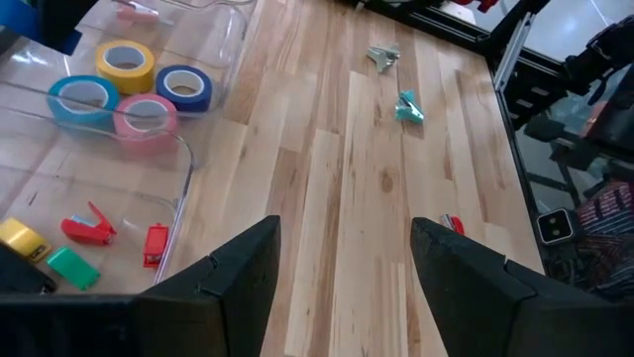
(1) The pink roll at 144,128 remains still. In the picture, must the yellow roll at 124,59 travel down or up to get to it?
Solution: Down.
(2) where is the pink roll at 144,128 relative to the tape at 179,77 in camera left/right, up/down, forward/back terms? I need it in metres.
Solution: 0.019 m left, then 0.068 m down, then 0.044 m back.
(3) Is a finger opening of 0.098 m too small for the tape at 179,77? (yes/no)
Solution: No.
